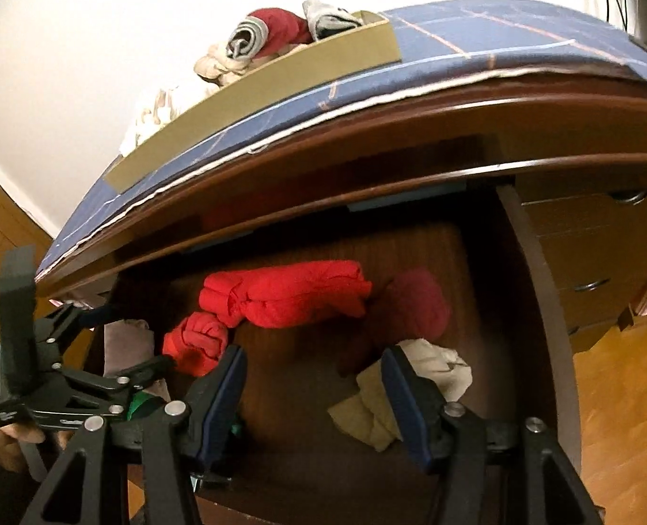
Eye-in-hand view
Seen from the camera, the surface at (356, 184) lies at a depth of 0.154 m.
In this image, the depth of the surface at (523, 118) is roughly 0.103 m.
Of the surface at (400, 396) and the surface at (96, 106), nearest the camera position is the surface at (400, 396).
Straight-line distance, the surface at (356, 184) to the surface at (400, 396): 0.108 m.
The surface at (210, 389) lies at roughly 0.082 m from the camera.
From the lens, the surface at (547, 163) is about 0.119 m away.
